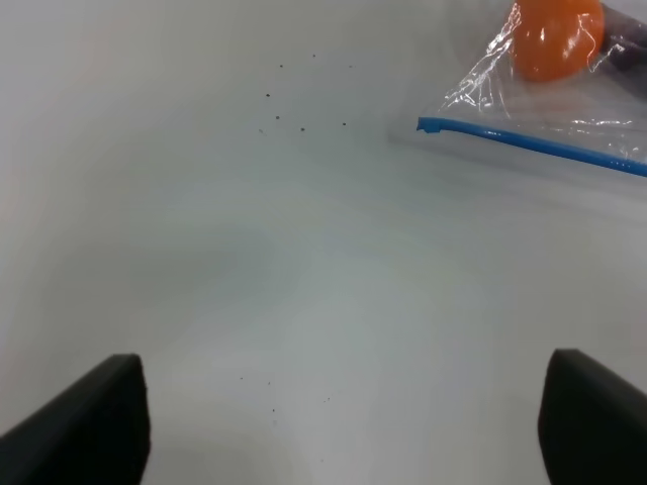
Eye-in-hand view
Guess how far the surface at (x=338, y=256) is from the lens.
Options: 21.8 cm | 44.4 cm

44.4 cm

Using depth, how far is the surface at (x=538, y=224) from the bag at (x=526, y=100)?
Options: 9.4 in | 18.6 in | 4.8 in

4.8 in

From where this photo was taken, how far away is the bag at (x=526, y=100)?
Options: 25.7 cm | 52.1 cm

52.1 cm

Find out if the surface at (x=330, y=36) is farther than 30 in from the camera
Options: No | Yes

No

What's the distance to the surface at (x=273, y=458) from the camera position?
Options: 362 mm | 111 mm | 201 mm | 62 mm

362 mm

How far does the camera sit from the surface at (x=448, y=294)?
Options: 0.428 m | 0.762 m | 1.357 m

0.428 m

